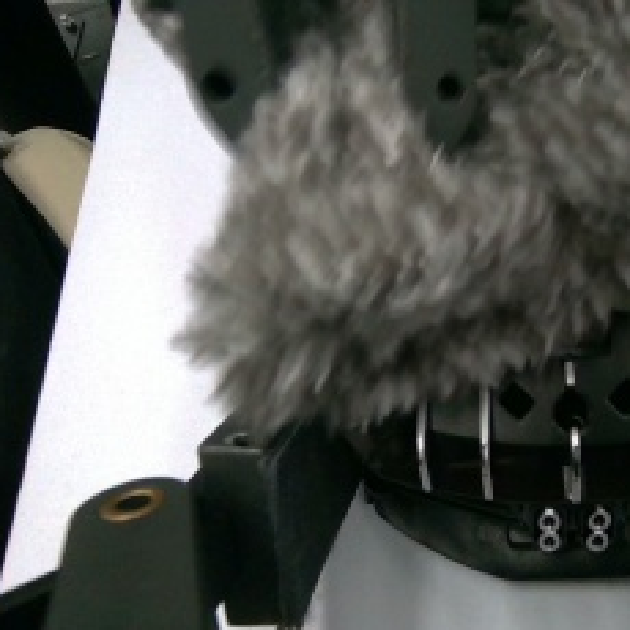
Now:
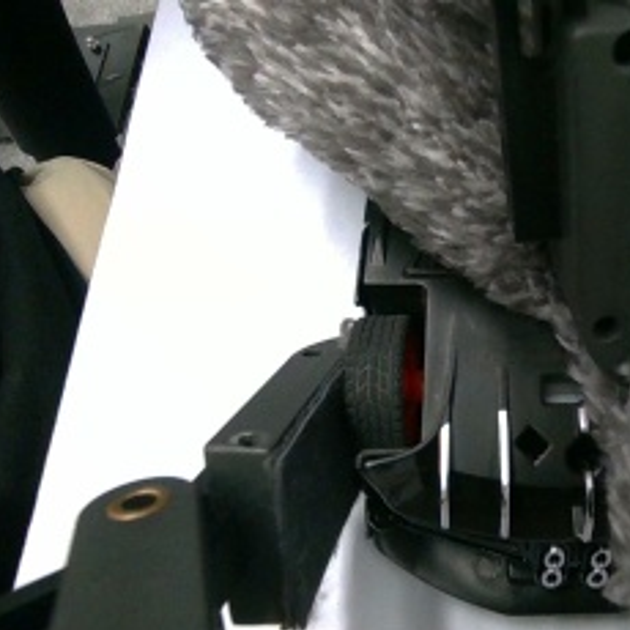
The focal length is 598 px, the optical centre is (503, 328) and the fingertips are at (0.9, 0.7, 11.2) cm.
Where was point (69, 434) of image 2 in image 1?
[54, 411]
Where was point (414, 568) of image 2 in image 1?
[411, 531]
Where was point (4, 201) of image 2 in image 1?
out of view
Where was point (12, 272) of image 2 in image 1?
out of view
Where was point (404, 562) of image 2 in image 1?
[402, 525]
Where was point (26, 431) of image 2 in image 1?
[10, 405]
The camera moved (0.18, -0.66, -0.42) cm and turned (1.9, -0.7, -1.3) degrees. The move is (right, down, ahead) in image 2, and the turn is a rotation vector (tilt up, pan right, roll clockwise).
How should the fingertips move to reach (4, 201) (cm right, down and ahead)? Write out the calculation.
Match in image 1: out of view, so can't triangulate
Depth ≈ 24.6 cm
Right of the camera ≈ -20.8 cm
Down from the camera ≈ -5.3 cm
From the fingertips = (right, down, depth) - fingertips = (-20.8, -5.3, 24.6) - (0.9, 0.7, 11.2) = (-21.7, -6.0, 13.4) cm
Is that point where the fingertips would close? no
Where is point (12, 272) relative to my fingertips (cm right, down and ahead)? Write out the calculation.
Match in image 1: out of view, so can't triangulate
Depth ≈ 22.3 cm
Right of the camera ≈ -18.5 cm
Down from the camera ≈ -2.1 cm
From the fingertips = (right, down, depth) - fingertips = (-18.5, -2.1, 22.3) - (0.9, 0.7, 11.2) = (-19.4, -2.8, 11.1) cm
Is that point where the fingertips would close? no
